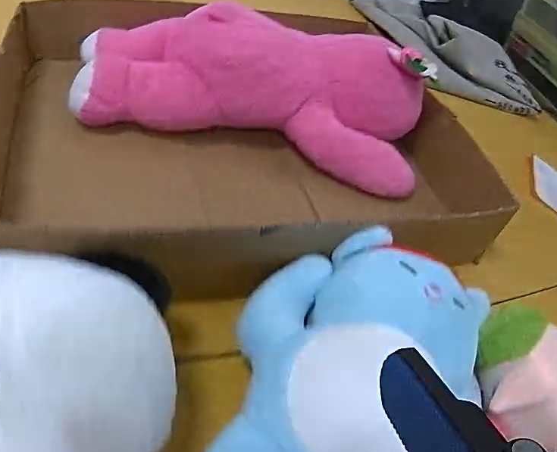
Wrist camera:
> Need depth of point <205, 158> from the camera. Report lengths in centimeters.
42.4
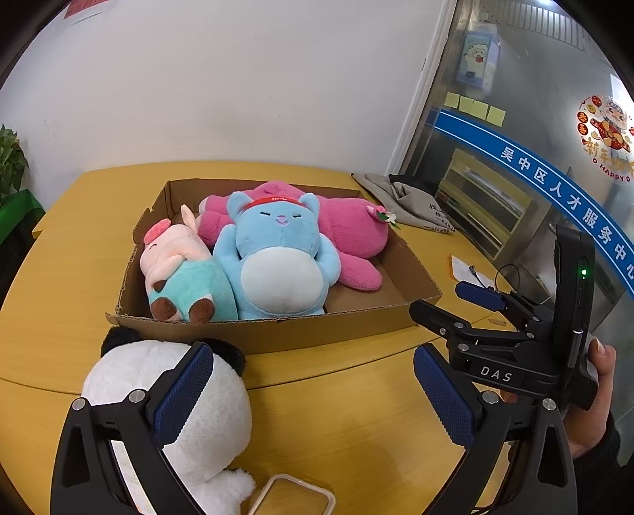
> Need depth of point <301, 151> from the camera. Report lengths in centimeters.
85.6
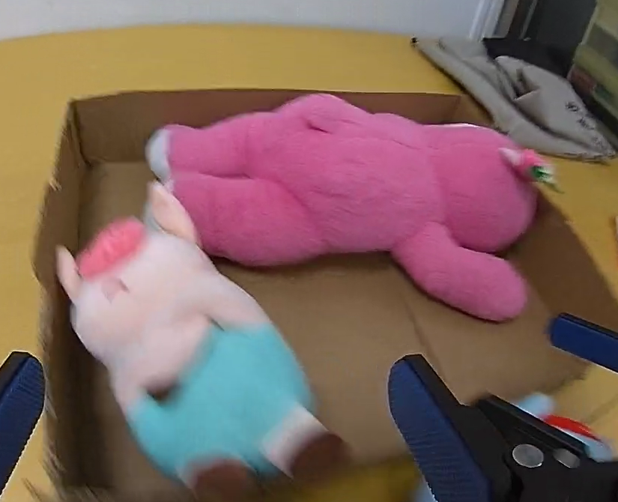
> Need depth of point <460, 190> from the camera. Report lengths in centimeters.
37.8
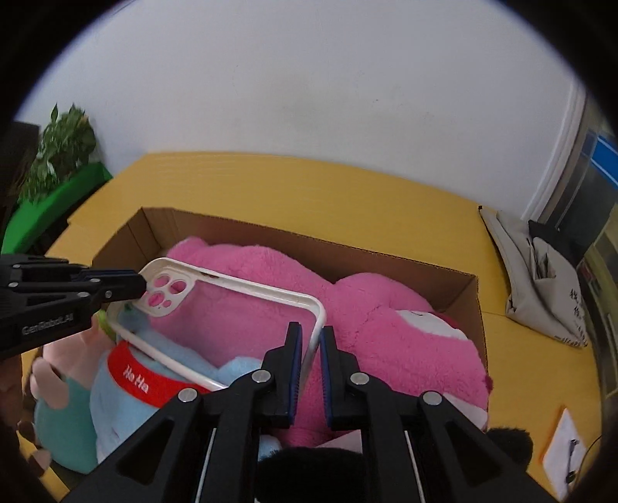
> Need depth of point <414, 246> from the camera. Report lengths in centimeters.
38.2
